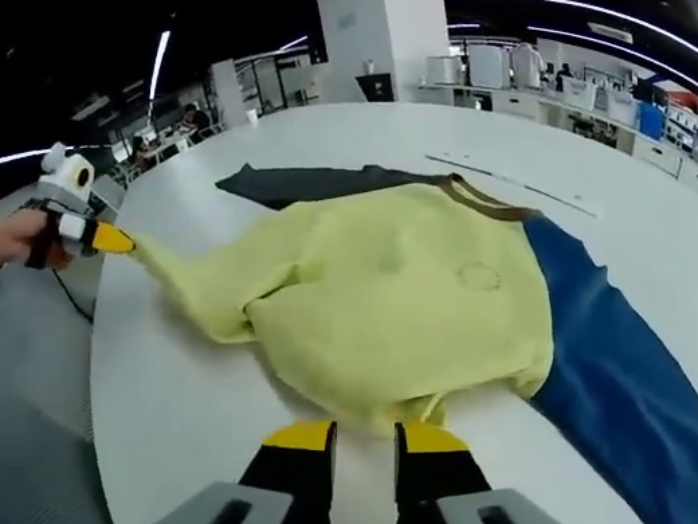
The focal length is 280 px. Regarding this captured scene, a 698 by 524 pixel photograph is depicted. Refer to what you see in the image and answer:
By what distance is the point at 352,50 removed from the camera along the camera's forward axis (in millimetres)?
2444

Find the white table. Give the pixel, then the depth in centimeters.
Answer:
[173,402], 16.1 centimeters

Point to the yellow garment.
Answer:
(389,308)

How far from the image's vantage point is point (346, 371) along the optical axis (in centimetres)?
13.3

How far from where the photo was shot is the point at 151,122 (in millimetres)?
4194

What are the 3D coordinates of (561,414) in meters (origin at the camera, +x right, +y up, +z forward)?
(0.121, -0.084, 0.110)

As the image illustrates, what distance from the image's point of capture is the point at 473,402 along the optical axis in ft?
0.442

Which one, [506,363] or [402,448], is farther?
[506,363]

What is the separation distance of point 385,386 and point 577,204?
0.355 metres

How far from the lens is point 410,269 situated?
0.217 metres

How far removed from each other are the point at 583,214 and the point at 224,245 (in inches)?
17.58

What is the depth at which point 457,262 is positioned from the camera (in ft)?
0.725

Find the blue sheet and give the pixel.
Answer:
(616, 375)

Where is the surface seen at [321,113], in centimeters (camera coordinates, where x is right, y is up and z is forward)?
(-12.5, 65.6, 112.8)

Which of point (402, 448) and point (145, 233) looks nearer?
point (402, 448)

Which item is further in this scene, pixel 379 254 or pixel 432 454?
pixel 379 254

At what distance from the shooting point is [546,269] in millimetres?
196

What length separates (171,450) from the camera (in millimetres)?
130

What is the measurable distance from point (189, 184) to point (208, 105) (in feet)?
18.745

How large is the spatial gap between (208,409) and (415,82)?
3.090 meters
